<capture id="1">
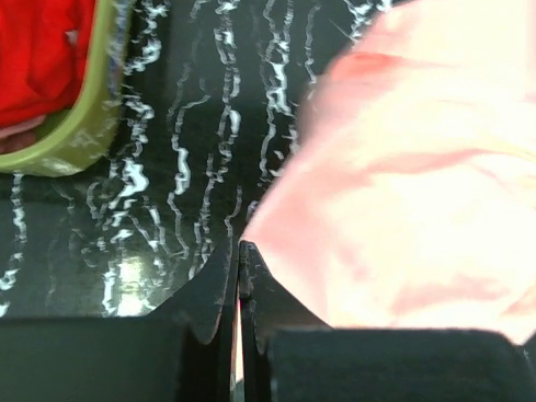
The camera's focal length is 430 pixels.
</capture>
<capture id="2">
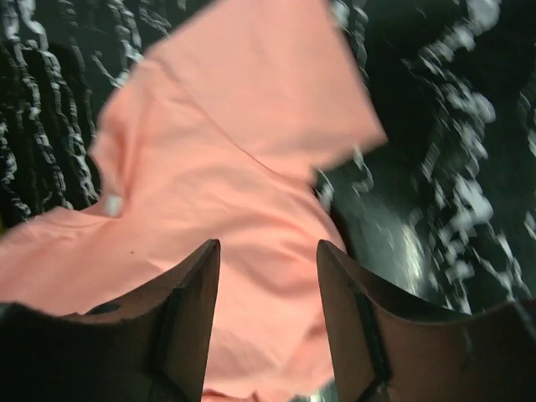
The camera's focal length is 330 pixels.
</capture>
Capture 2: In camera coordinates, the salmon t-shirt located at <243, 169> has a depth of 0.338 metres.
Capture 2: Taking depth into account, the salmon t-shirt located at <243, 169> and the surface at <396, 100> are 0.157 metres apart.
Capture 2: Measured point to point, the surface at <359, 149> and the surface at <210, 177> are 0.156 metres apart.
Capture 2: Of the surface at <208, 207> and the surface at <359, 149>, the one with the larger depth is the surface at <208, 207>.
